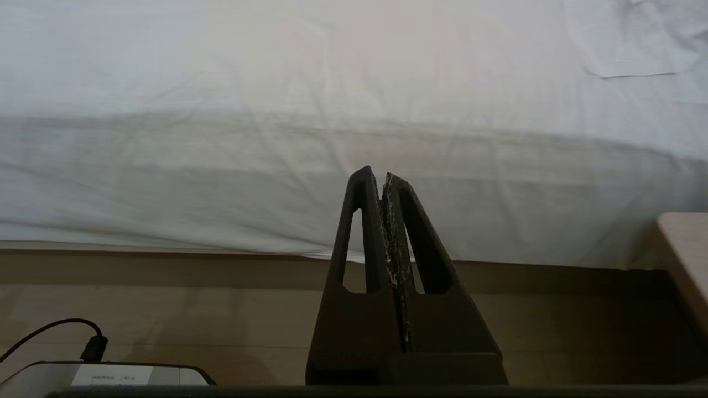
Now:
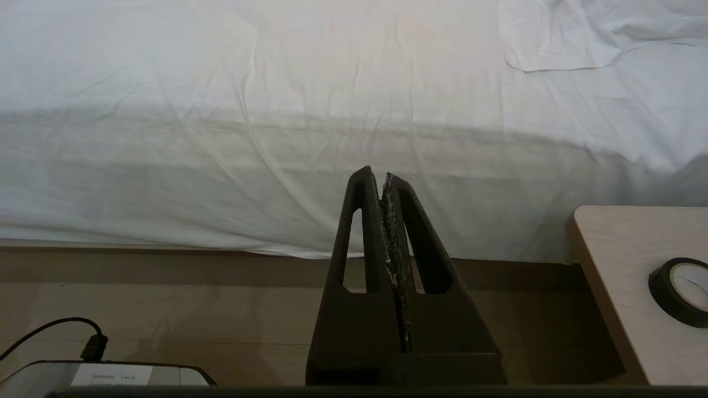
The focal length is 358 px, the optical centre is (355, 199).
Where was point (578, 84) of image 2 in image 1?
[658, 90]
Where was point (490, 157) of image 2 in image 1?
[569, 163]
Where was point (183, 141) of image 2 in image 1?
[258, 146]
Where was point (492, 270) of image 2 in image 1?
[528, 274]
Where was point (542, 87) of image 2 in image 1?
[622, 93]
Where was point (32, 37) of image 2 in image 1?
[105, 42]
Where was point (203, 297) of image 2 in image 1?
[240, 301]
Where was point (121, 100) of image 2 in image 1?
[198, 105]
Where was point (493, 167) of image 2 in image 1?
[570, 173]
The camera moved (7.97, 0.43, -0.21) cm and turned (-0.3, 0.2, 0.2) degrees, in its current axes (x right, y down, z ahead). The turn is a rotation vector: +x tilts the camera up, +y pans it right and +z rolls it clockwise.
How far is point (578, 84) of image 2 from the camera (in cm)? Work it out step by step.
In image 1: (658, 90)
Lens distortion: small
With the camera's turn undone = (658, 90) rotated by (0.3, -0.2, -0.2) degrees = (656, 87)
Shift in x = 656 - 578 = 78 px
Pixels from centre = 656 - 355 = 301 px
Depth = (focal length * move right - pixels from centre * move ahead) / shift = (358 * 7.97 - 301 * (-0.21)) / 78 = (2853.26 - (-63.21)) / 78 = 2916.47 / 78 = 37.4 cm
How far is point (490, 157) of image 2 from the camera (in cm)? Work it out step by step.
In image 1: (569, 163)
Lens distortion: small
With the camera's turn undone = (569, 163) rotated by (0.3, -0.2, -0.2) degrees = (567, 160)
Shift in x = 567 - 490 = 77 px
Pixels from centre = 567 - 355 = 212 px
Depth = (focal length * move right - pixels from centre * move ahead) / shift = (358 * 7.97 - 212 * (-0.21)) / 77 = (2853.26 - (-44.52)) / 77 = 2897.78 / 77 = 37.6 cm
